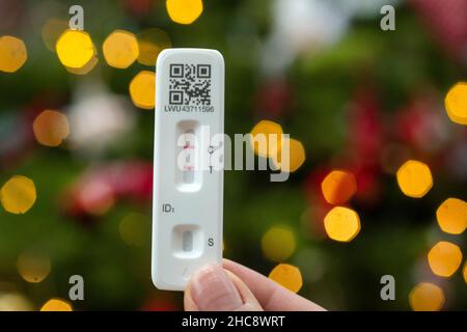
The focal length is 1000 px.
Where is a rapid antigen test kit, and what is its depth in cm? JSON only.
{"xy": [187, 165], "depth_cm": 29.1}
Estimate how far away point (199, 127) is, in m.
0.291
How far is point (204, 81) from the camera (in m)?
0.292
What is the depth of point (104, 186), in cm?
40.6
